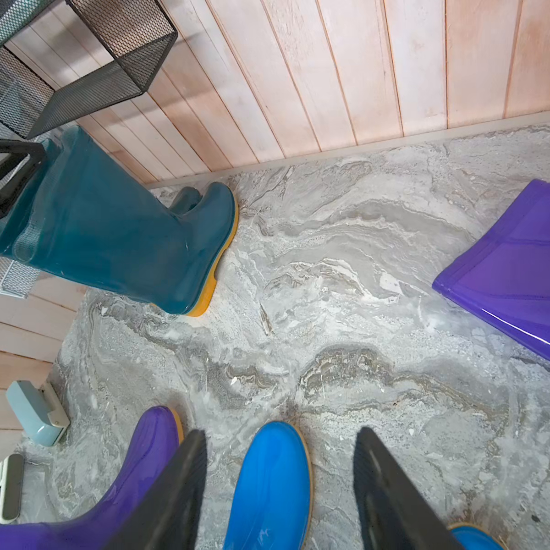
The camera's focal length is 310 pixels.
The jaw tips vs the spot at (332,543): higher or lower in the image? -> Higher.
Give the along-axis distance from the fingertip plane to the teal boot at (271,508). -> 12.1 cm.
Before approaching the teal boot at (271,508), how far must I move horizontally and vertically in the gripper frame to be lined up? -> 1.3 cm left / 26.2 cm down.
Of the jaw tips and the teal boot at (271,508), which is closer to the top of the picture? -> The jaw tips.
